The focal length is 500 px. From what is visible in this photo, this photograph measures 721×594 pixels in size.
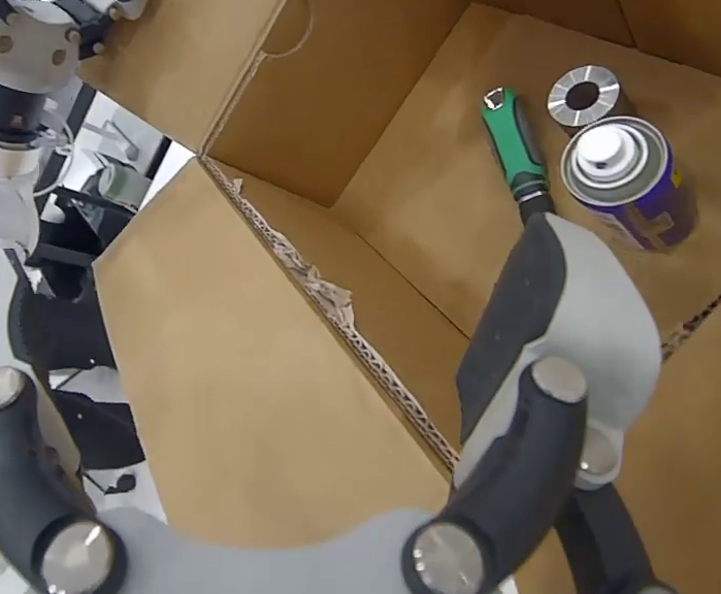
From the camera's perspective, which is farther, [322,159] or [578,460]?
[322,159]

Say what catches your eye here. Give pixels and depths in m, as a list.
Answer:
- wrench (517, 150): 0.342 m

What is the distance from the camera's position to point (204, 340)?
274mm

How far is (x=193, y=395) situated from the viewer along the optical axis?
0.866ft

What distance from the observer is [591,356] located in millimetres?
91

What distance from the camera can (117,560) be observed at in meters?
0.058

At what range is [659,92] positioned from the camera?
0.310 m

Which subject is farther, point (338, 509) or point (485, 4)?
point (485, 4)

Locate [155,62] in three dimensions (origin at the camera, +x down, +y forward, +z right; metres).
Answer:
(-0.160, 0.319, -0.148)

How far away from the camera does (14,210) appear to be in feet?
1.092

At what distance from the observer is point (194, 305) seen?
0.287m

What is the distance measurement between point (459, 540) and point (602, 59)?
357 millimetres

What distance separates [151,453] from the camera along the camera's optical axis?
0.262 metres

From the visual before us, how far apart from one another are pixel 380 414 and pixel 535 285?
0.130 meters

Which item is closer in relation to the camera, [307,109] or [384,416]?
[384,416]

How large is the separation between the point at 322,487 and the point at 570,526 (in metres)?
0.140

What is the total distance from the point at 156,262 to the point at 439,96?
26.4 centimetres

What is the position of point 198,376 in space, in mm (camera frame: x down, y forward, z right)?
(47, 267, -88)
